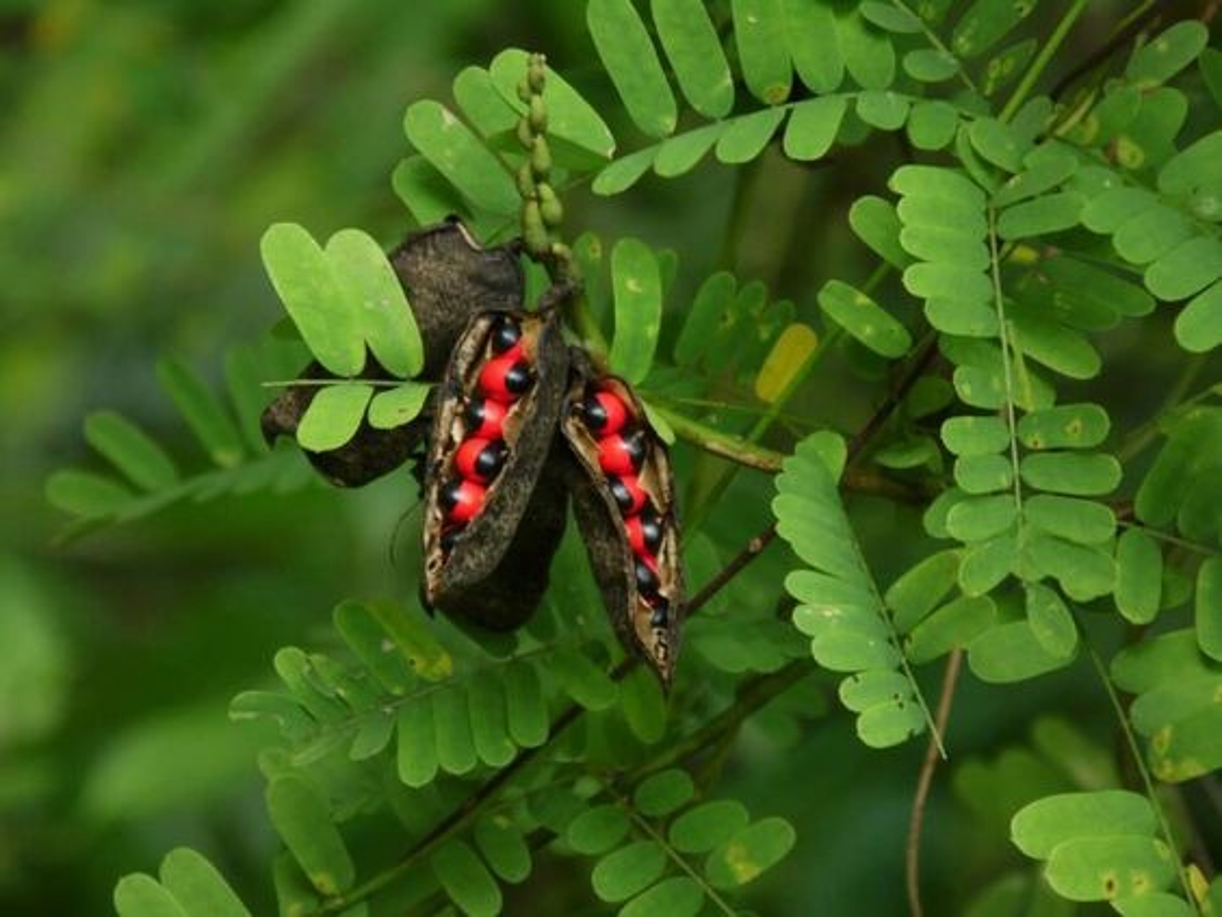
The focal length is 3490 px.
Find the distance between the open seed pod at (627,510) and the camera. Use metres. 0.351 m.
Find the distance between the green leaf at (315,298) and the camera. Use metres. 0.359 m.
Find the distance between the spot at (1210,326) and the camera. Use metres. 0.357 m.
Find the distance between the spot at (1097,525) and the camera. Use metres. 0.357 m.
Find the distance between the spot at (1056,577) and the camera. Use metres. 0.359 m.
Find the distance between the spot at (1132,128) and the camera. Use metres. 0.382 m.
